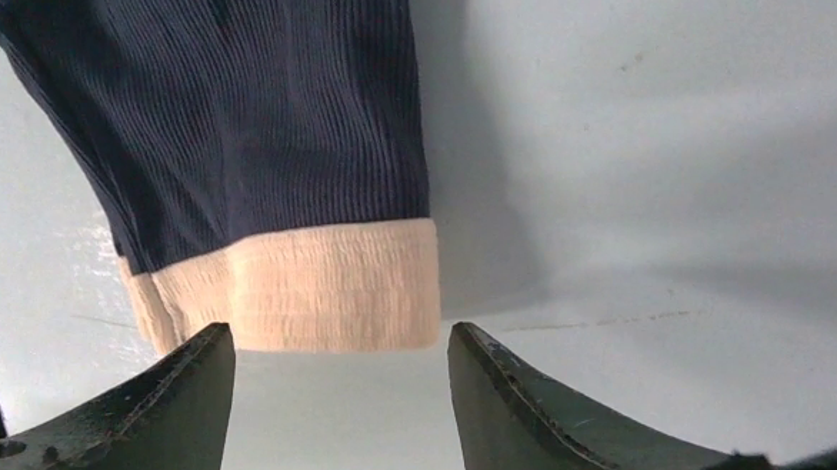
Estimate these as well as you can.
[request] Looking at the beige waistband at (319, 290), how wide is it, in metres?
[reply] Around 0.035 m across.
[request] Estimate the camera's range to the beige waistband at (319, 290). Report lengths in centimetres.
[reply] It's 17.8 cm away.
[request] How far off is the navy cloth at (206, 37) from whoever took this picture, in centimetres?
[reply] Depth: 19.6 cm.
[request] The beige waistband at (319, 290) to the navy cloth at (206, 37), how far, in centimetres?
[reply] Straight line: 9.0 cm.
